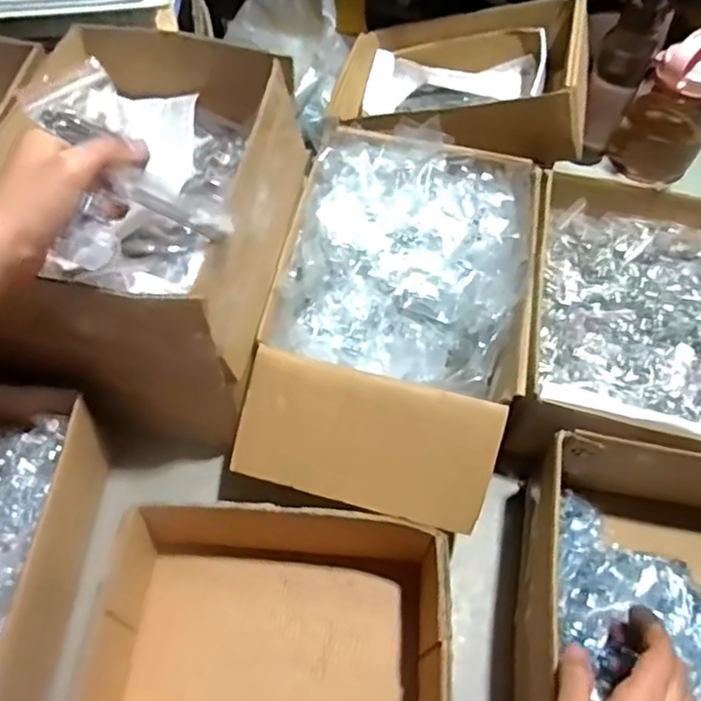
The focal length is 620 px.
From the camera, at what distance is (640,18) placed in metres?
0.741

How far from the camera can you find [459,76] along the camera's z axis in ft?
2.898

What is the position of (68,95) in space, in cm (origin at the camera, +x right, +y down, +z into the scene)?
(-19.0, -17.2, 41.6)

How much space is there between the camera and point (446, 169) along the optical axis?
0.716 m

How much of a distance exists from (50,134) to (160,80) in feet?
0.961

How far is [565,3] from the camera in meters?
0.783

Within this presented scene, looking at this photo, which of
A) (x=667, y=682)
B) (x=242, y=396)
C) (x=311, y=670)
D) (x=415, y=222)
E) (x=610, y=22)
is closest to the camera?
(x=667, y=682)

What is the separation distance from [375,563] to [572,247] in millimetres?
423

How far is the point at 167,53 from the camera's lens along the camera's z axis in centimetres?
62.8

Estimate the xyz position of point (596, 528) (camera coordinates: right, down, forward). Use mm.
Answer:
(235, 170, 593)

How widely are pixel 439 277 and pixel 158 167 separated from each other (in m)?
0.318

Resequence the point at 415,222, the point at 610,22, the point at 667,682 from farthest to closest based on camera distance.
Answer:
the point at 610,22 > the point at 415,222 > the point at 667,682

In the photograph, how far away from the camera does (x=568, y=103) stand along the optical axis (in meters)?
0.678

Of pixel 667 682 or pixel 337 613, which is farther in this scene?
pixel 337 613

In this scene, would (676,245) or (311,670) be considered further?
(676,245)

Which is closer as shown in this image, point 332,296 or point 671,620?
point 671,620

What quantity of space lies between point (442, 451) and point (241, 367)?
0.195 meters

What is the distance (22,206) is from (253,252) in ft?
0.689

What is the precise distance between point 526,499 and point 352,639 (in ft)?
0.724

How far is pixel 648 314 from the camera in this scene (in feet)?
2.246

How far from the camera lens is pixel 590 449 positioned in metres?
0.541

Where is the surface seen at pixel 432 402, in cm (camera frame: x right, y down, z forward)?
(7.3, 4.6, 55.4)

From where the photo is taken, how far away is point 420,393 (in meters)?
0.555
